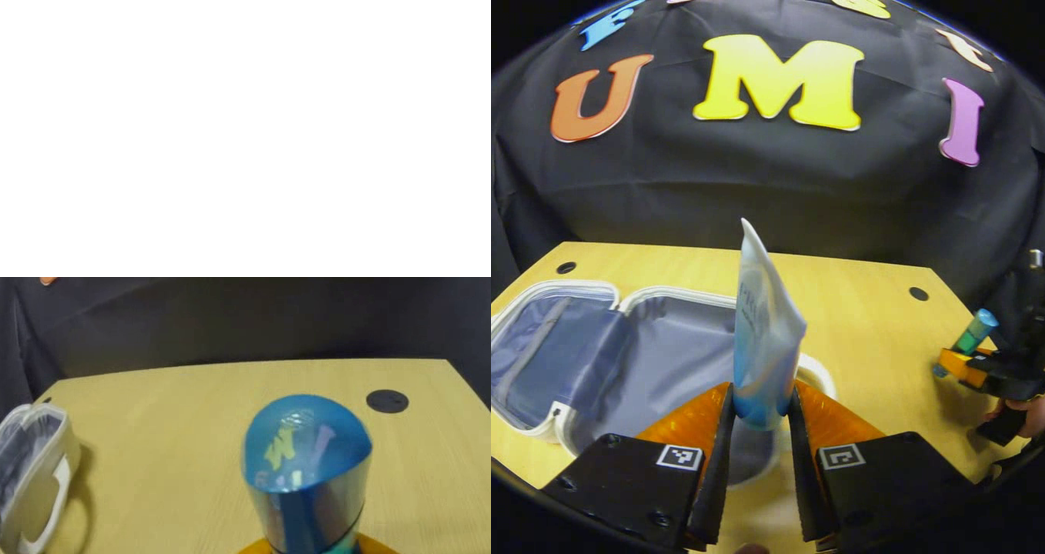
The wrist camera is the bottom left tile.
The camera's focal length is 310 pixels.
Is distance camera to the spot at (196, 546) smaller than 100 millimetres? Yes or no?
no
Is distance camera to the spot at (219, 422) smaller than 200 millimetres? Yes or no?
no
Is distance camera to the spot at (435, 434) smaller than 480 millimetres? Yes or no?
yes
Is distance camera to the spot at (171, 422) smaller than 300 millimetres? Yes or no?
no
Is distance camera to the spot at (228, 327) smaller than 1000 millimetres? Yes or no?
yes
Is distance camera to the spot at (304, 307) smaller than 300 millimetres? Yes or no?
no
